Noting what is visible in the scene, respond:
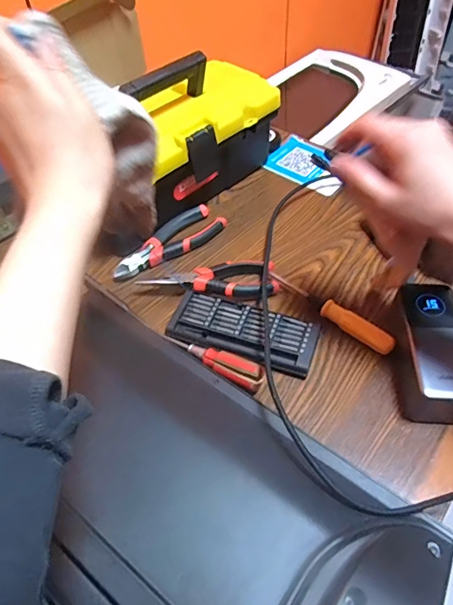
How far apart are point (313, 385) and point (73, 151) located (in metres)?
0.306

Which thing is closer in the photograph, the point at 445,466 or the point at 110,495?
the point at 110,495

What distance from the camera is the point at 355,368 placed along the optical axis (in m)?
0.441

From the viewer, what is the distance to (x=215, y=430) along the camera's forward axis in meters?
0.379

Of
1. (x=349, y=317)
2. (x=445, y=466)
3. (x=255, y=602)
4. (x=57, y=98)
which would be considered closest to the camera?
(x=57, y=98)

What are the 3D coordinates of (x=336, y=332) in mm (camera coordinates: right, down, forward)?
(119, 32, 473)

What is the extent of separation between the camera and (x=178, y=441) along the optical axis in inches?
14.55

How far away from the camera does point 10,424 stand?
16.3cm

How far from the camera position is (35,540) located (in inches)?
6.63

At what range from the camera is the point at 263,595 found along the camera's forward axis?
30.4 centimetres

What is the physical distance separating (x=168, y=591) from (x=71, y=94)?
32.5cm

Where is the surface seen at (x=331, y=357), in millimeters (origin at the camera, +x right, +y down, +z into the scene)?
(109, 56, 453)

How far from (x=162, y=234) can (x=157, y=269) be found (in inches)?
2.01

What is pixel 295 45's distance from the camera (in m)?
1.015

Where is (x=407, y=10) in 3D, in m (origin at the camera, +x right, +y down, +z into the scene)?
(0.500, -0.804, 1.209)

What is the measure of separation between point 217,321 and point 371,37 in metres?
1.159

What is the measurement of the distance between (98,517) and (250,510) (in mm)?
115

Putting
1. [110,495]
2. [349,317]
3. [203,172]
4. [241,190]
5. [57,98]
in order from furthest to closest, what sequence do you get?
1. [241,190]
2. [203,172]
3. [349,317]
4. [110,495]
5. [57,98]

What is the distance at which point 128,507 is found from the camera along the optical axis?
1.108ft

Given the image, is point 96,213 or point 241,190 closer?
point 96,213

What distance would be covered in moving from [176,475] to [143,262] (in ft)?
0.863

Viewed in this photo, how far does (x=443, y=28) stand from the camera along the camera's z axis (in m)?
1.158

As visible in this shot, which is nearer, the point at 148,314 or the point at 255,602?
the point at 255,602
